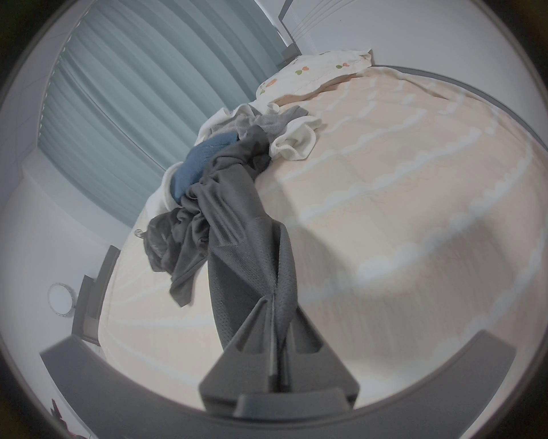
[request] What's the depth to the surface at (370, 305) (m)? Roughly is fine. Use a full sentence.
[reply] From the look of it, the surface at (370, 305) is 0.08 m from the camera.
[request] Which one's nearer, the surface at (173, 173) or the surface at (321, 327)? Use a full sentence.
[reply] From the camera's viewpoint, the closer of the surface at (173, 173) and the surface at (321, 327) is the surface at (321, 327).
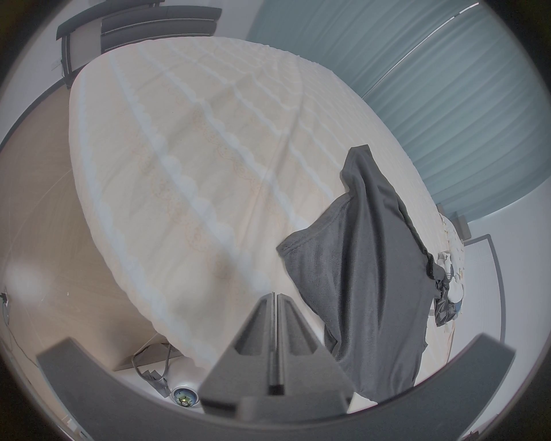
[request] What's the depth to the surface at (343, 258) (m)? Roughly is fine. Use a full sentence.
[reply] From the look of it, the surface at (343, 258) is 0.16 m from the camera.
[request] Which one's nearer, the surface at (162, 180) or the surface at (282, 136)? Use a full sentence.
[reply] From the camera's viewpoint, the closer of the surface at (162, 180) and the surface at (282, 136) is the surface at (162, 180).
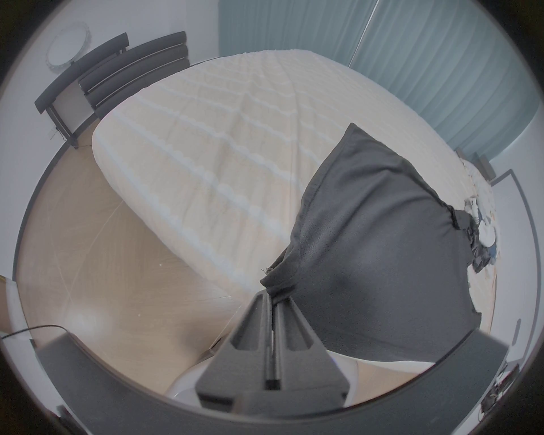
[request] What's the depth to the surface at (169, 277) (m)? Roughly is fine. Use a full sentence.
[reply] From the look of it, the surface at (169, 277) is 0.50 m from the camera.
